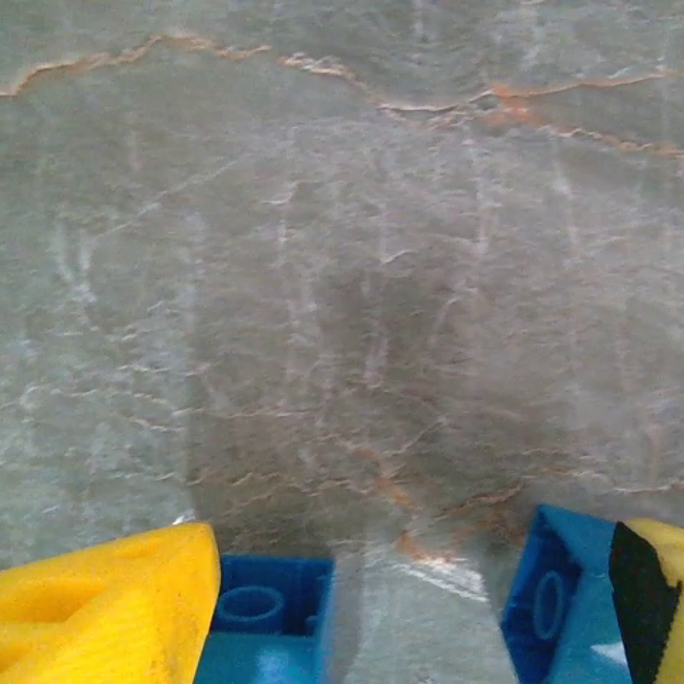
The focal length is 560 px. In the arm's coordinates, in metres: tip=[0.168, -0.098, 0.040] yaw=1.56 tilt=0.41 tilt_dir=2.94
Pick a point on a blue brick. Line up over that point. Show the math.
Blue brick: at (267, 613)
Going straight down, the gripper lands at: (395, 489)
Gap right in the picture ≈ -0.027 m
Gap up in the picture ≈ -0.020 m
Picture right, in the arm's axes = (cos(yaw), sin(yaw)) = (cos(1.56), sin(1.56)) = (0.011, 1.000)
Picture up, in the arm's axes = (-sin(yaw), cos(yaw)) = (-1.000, 0.011)
Move = gap right × picture right + gap up × picture up = -0.027 × (0.011, 1.000) + (-0.020) × (-1.000, 0.011) = (0.020, -0.027) m
Target = tip + move = (0.168, -0.098) + (0.020, -0.027) = (0.188, -0.125) m
Distance to move = √(0.020² + (-0.027)²) = 0.034 m
Lined up before the move (within 0.02 m)? 0.034 ≥ 0.02, so no
